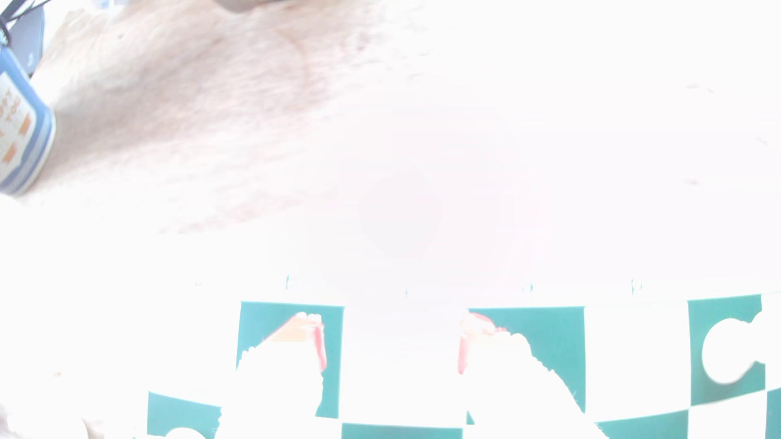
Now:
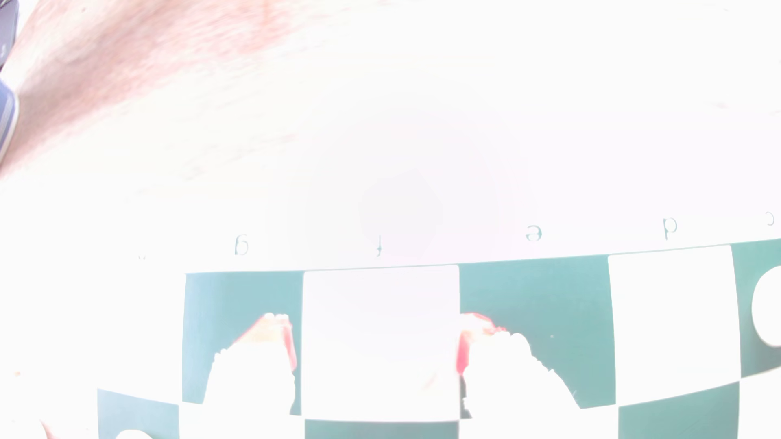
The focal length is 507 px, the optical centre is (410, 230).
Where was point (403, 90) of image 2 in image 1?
[427, 162]
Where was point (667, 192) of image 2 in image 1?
[636, 256]
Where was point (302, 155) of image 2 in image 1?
[340, 211]
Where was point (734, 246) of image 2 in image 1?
[690, 303]
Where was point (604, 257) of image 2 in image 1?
[581, 308]
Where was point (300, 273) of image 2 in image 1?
[337, 308]
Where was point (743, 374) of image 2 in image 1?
[692, 404]
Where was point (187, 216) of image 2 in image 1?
[237, 253]
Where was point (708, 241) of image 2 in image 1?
[668, 297]
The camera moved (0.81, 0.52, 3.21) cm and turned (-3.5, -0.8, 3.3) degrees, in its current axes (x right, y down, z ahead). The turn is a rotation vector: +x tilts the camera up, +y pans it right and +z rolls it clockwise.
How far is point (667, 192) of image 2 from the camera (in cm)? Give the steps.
Match in image 1: (636, 256)
Lens distortion: too large to triangulate
Depth by eye ≈ 11.6 cm
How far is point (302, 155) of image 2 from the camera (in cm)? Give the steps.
Match in image 1: (340, 211)
Lens distortion: small
With the camera's turn undone = (340, 211) rotated by (3.5, 0.8, -3.3) degrees = (345, 184)
Disparity in x = 345 - 302 = 43 px
Pixels from centre = 345 - 410 = -65 px
Depth = (focal length × move right - pixels from centre × move ahead) / disparity = (507 × 0.81 - (-65) × 3.21) / 43 = (410.67 - (-208.65)) / 43 = 619.32 / 43 = 14.4 cm
